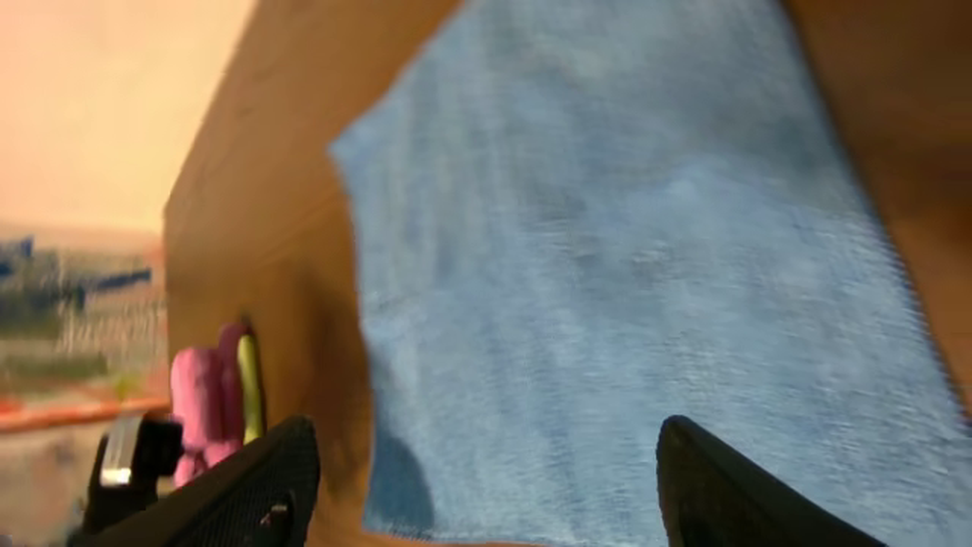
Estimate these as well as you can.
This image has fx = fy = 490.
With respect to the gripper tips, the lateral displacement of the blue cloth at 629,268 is 6.2 centimeters to the right.
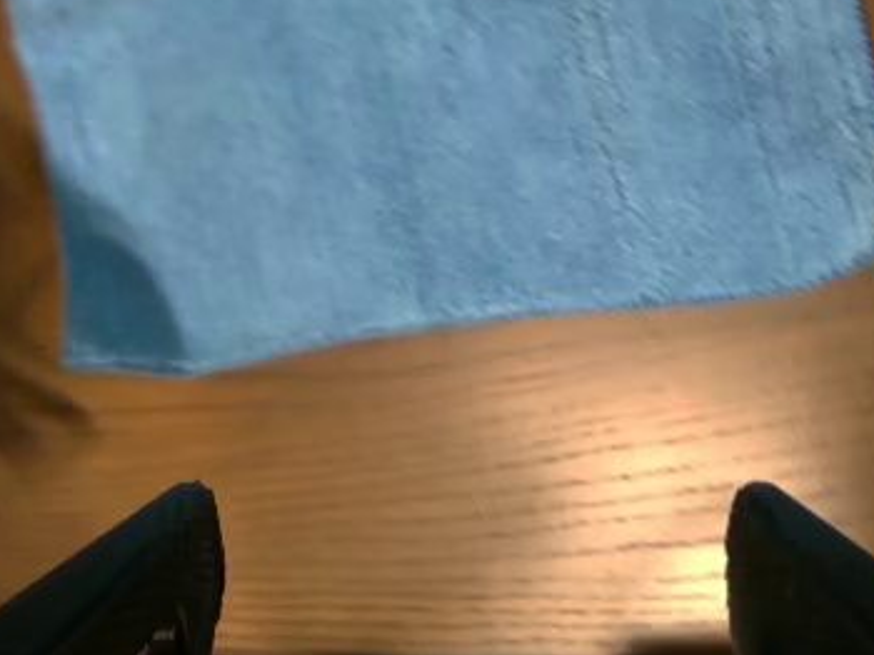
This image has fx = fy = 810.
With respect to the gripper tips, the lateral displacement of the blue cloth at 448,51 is 0.6 centimeters to the left.
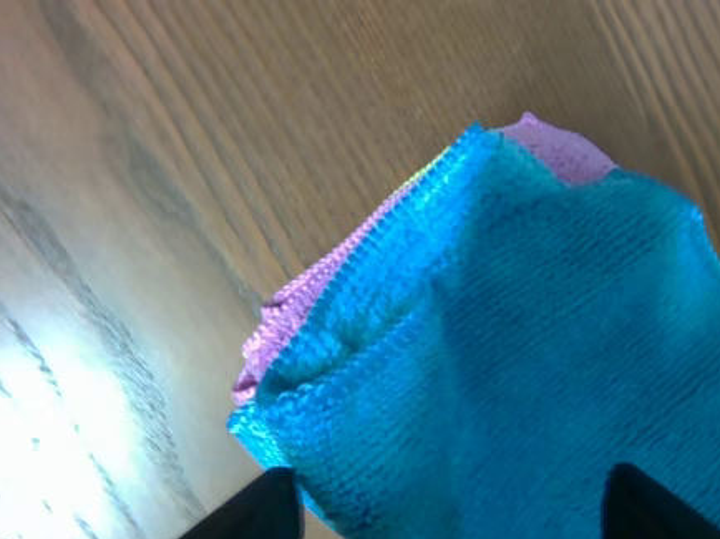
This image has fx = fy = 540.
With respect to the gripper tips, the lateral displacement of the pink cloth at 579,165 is 5.7 centimeters to the right.
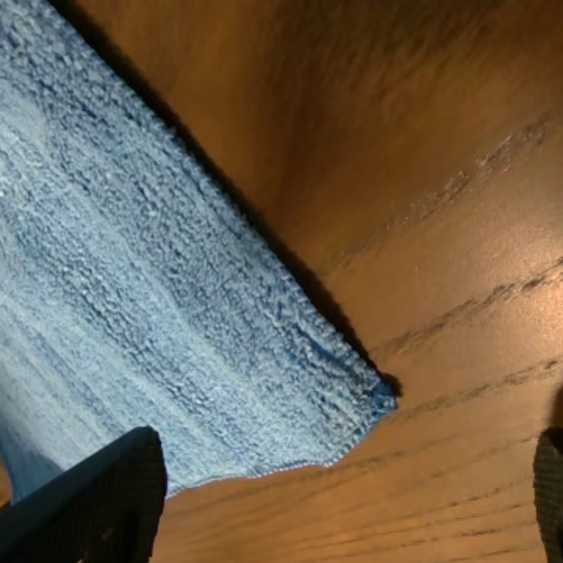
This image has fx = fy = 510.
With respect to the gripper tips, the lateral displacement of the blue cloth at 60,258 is 8.9 centimeters to the left.
